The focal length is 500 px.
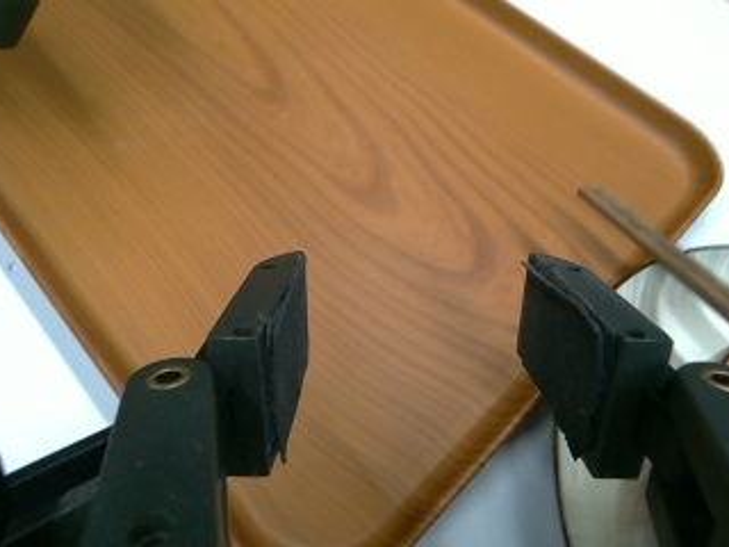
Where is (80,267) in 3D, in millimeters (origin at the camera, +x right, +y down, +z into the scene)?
(-99, -2, 174)

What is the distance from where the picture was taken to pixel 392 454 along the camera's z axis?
15.3 centimetres

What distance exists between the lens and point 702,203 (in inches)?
8.41

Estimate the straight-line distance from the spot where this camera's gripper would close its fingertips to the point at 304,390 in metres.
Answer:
0.065

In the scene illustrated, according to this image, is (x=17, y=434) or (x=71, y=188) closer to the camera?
(x=17, y=434)

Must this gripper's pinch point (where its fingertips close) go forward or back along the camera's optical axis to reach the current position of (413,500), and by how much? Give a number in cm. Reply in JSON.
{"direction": "forward", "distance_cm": 3.3}

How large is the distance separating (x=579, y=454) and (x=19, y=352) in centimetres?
16.6

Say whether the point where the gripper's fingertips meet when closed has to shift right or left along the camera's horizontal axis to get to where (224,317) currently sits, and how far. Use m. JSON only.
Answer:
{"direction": "left", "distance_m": 0.033}

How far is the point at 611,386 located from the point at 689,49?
31.3cm

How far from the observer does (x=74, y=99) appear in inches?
8.42

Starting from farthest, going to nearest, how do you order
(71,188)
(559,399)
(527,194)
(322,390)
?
(527,194), (71,188), (322,390), (559,399)

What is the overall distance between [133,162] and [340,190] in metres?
0.084

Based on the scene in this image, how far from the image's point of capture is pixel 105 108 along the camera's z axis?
21.3cm

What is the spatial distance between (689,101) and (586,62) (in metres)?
0.066

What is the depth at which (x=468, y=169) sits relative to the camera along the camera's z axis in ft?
0.721

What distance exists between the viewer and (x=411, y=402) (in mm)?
163

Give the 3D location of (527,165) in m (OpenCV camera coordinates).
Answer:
(0.075, -0.050, 0.226)

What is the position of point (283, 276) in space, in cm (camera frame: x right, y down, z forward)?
(-1.5, 0.1, 9.2)

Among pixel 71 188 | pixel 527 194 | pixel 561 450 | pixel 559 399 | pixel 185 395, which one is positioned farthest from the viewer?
pixel 527 194

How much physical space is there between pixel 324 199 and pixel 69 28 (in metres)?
0.155

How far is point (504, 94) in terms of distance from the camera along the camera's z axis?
0.249m

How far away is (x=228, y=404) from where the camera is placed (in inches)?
2.94

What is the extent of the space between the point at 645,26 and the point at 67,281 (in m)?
0.342

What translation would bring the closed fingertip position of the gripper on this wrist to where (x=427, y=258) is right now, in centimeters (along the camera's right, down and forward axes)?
(1.4, -1.2, 8.1)

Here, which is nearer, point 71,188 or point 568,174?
point 71,188

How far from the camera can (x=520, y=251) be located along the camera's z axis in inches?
7.87
